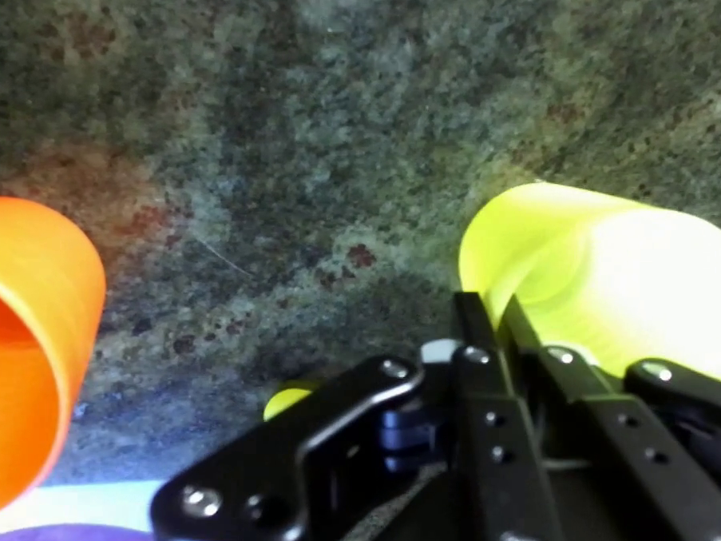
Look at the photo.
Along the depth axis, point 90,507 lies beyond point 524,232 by 3in.
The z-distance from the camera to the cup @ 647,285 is 8in.
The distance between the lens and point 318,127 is 8in.
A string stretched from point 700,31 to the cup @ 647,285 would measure 4in.
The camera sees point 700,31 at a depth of 9in.
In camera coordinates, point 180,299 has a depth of 9in.
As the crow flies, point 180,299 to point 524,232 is 5in.
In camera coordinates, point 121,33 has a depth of 7in.
